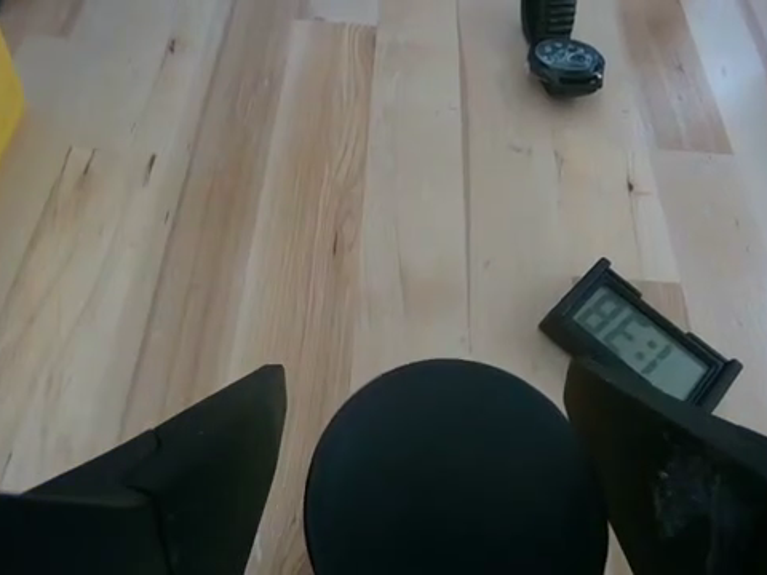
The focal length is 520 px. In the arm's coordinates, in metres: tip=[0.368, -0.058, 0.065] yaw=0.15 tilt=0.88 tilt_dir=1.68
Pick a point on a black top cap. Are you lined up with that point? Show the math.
Black top cap: pixel (454, 470)
Where the gripper would land if lowered vertically: (433, 382)
Offset right in the image: about 0.000 m
Offset up in the image: about -0.021 m
Image right, in the arm's axes = (cos(yaw), sin(yaw)) = (cos(0.15), sin(0.15)) = (0.989, 0.149)
Image up, in the arm's axes = (-sin(yaw), cos(yaw)) = (-0.149, 0.989)
Move = offset right * image right + offset up * image up = 0.000 * (0.989, 0.149) + (-0.021) * (-0.149, 0.989) = (0.003, -0.021) m
Target = tip + move = (0.368, -0.058) + (0.003, -0.021) = (0.371, -0.079) m
Length of the move = sqrt(0.003^2 + (-0.021)^2) = 0.021 m
Lined up (within 0.02 m)? 0.021 >= 0.02, so no
